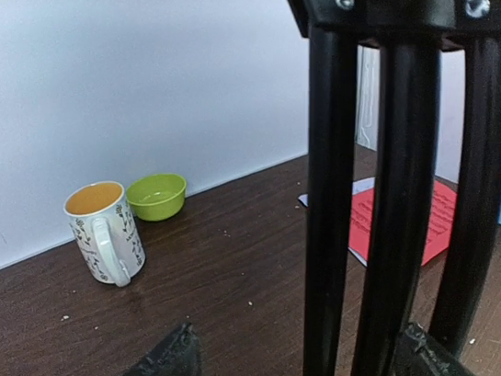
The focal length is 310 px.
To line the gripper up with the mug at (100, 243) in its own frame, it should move 0.220 m left and 0.097 m down.
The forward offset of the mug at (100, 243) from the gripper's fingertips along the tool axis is 0.174 m.
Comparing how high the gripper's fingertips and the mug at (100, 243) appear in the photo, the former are lower.
